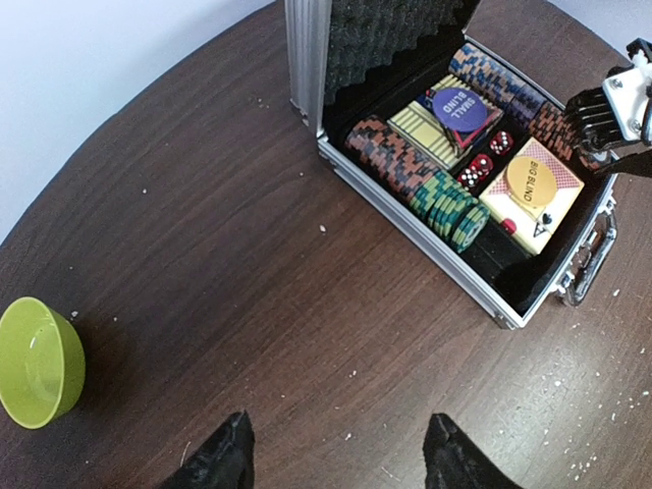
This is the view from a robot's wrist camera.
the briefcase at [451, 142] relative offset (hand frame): 9.0 cm right, then 6.4 cm up, then 20.6 cm forward
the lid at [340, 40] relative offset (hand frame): 0.1 cm right, then 13.2 cm up, then 16.3 cm forward
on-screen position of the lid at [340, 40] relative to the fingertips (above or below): above
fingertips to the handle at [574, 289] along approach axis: 13.5 cm
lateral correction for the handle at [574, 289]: right
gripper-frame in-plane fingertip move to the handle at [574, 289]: 18.9 cm right, then 3.3 cm down
